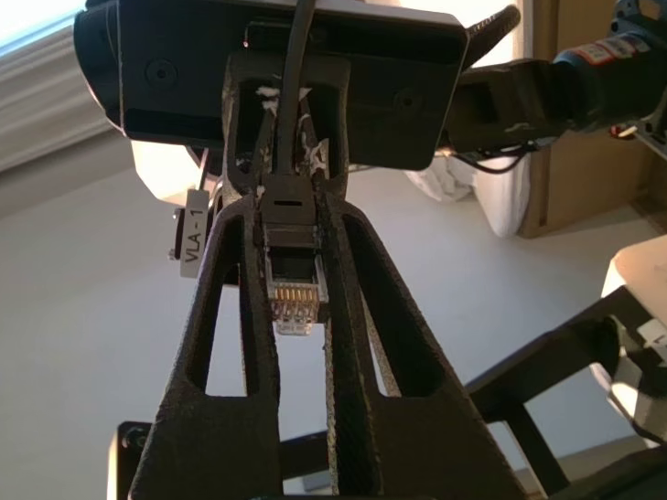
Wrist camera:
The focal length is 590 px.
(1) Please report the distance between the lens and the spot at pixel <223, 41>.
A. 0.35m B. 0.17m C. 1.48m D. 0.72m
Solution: B.
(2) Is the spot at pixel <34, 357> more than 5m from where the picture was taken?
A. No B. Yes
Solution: A.
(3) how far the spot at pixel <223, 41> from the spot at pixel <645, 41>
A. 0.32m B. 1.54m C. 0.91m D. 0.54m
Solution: D.
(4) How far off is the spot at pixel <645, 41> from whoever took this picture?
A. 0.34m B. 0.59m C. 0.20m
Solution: B.
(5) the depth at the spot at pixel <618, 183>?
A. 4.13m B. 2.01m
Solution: B.
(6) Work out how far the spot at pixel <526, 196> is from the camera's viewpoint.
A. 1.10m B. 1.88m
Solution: B.
